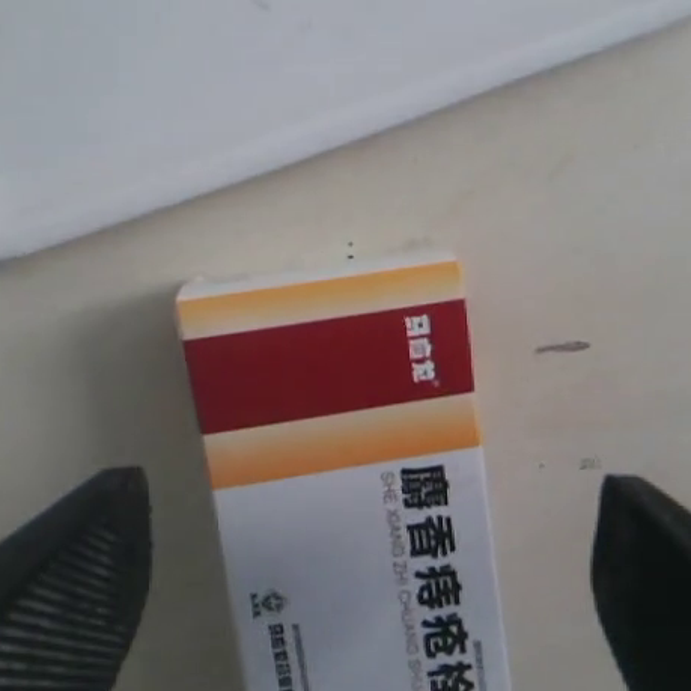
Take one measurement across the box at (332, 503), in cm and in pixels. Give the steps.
Real size ≈ 5.6 cm
Edge pixels: (218, 517), (485, 485)
Apparent size = √((485 - 218)² + (517 - 485)²) = 269 px
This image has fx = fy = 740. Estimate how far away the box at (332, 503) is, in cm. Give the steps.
Depth = focal length · real size / apparent size = 740 · 5.6 / 269 = 15.4 cm
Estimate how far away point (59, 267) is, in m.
0.173
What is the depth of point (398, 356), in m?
0.151
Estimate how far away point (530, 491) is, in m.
0.191
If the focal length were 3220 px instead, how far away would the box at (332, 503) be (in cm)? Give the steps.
Depth = focal length · real size / apparent size = 3220 · 5.6 / 269 = 67.0 cm
